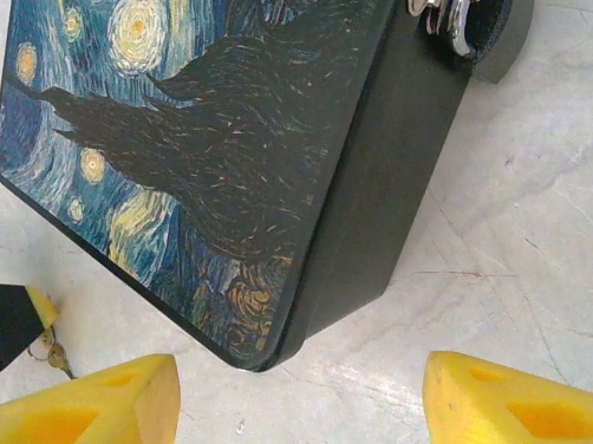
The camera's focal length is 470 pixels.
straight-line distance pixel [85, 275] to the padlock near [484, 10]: 0.305 m
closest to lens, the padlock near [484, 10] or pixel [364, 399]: The padlock near [484, 10]
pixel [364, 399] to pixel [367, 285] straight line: 0.071 m
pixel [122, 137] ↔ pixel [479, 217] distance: 0.137 m
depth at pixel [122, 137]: 0.162 m
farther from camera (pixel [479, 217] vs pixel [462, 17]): Pixel [479, 217]
